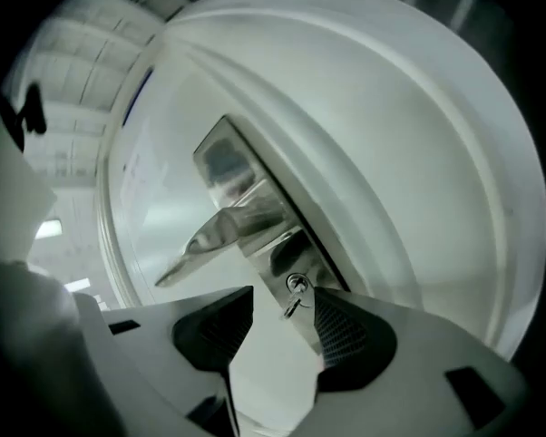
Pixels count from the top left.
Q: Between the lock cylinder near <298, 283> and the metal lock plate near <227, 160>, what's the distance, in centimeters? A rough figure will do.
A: Just about 14 cm.
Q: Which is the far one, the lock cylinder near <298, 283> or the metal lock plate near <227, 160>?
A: The metal lock plate is farther.
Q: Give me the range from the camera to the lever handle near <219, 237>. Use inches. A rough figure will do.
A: Estimated at 3 in.
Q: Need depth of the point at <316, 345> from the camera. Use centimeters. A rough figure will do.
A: 13 cm from the camera.
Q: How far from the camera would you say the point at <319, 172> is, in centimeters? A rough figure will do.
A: Somewhere near 8 cm.
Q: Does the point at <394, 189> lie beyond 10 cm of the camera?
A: No.
